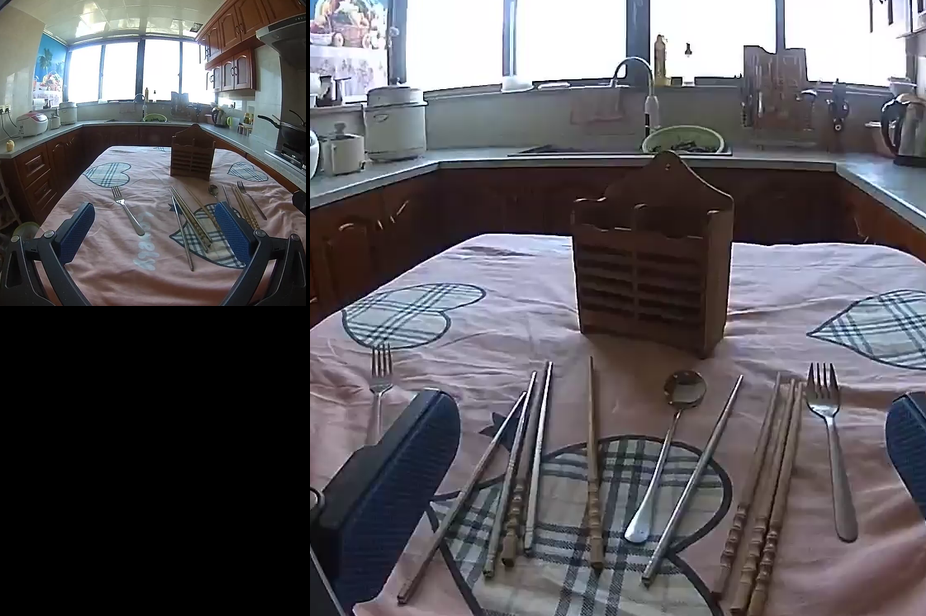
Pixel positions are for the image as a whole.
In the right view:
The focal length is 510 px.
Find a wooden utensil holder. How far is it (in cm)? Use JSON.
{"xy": [653, 268], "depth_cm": 47.0}
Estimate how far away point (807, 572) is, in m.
0.227
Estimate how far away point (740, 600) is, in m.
0.208
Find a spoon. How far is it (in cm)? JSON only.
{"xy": [642, 516], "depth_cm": 27.5}
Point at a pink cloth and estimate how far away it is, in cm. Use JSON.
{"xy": [882, 593], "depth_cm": 20.2}
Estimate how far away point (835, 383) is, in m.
0.410
